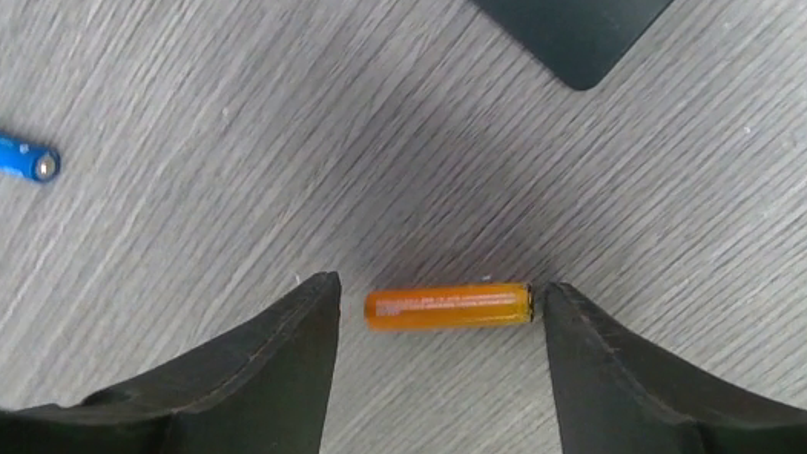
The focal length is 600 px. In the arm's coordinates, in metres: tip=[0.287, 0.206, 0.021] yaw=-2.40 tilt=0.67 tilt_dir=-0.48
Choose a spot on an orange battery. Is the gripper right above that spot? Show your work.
Orange battery: at (485, 304)
Going straight down, the gripper lands at: (441, 294)
Offset right in the image: about 0.011 m
Offset up in the image: about -0.002 m
Image right, in the arm's axes = (cos(yaw), sin(yaw)) = (cos(-2.40), sin(-2.40)) = (-0.737, -0.675)
Image up, in the arm's axes = (-sin(yaw), cos(yaw)) = (0.675, -0.737)
Move = offset right * image right + offset up * image up = 0.011 * (-0.737, -0.675) + (-0.002) * (0.675, -0.737) = (-0.009, -0.006) m
New position = tip + move = (0.287, 0.206) + (-0.009, -0.006) = (0.278, 0.200) m
Distance to move = sqrt((-0.009)^2 + (-0.006)^2) = 0.011 m
Lined up (within 0.02 m)? 0.011 < 0.02, so yes
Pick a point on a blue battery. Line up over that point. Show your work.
Blue battery: at (22, 158)
Going straight down, the gripper lands at: (441, 294)
Offset right in the image: about -0.122 m
Offset up in the image: about 0.029 m
Image right, in the arm's axes = (cos(yaw), sin(yaw)) = (cos(-2.40), sin(-2.40)) = (-0.737, -0.675)
Image up, in the arm's axes = (-sin(yaw), cos(yaw)) = (0.675, -0.737)
Move = offset right * image right + offset up * image up = -0.122 * (-0.737, -0.675) + 0.029 * (0.675, -0.737) = (0.109, 0.061) m
New position = tip + move = (0.287, 0.206) + (0.109, 0.061) = (0.396, 0.267) m
Distance to move = sqrt(0.109^2 + 0.061^2) = 0.125 m
Lined up before the move (within 0.02 m)? 0.125 >= 0.02, so no
